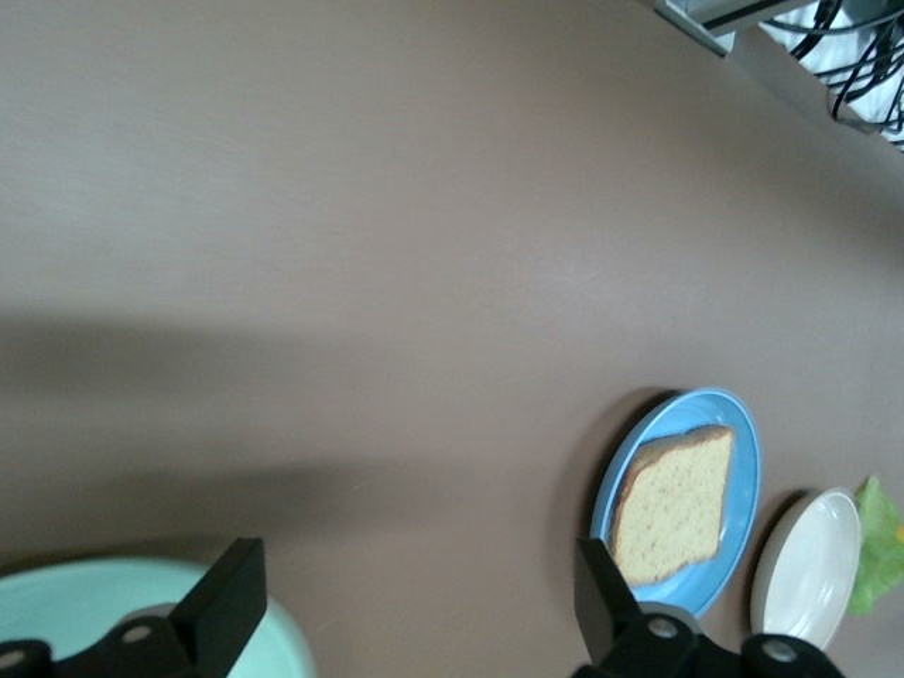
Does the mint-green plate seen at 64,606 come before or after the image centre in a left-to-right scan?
before

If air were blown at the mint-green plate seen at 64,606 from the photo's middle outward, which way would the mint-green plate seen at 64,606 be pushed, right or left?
left

